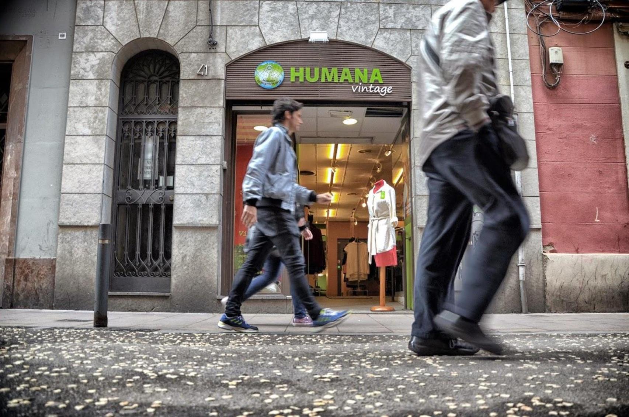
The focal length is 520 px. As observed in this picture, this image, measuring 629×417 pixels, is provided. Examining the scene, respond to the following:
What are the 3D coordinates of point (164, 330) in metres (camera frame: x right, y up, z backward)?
(-1.25, -1.02, -4.32)

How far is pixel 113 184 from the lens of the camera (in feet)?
26.2

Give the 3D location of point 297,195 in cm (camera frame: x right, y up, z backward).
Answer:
(-15, 11, -446)

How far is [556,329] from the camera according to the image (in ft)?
15.4

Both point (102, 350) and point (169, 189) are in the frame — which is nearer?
point (102, 350)

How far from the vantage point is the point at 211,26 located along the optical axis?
7.99 meters

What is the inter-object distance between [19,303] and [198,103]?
390cm

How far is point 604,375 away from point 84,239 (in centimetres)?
706

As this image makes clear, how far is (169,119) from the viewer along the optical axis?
26.6 ft

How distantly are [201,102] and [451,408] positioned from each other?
6988 millimetres

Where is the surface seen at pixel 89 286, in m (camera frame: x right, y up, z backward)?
(-3.23, -1.12, -7.40)

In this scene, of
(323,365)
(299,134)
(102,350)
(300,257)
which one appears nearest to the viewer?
(323,365)

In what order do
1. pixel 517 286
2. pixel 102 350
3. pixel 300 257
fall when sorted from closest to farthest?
1. pixel 102 350
2. pixel 300 257
3. pixel 517 286

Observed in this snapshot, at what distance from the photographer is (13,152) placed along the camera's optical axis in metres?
7.89

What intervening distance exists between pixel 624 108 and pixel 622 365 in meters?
7.08

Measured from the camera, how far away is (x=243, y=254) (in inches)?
324

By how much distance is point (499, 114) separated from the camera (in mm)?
2600

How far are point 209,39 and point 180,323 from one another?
14.9ft

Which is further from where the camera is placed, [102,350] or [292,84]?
[292,84]

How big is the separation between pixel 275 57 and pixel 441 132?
584 centimetres

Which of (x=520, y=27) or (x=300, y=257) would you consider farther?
(x=520, y=27)

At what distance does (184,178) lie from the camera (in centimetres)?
763

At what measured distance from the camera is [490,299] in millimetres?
2395
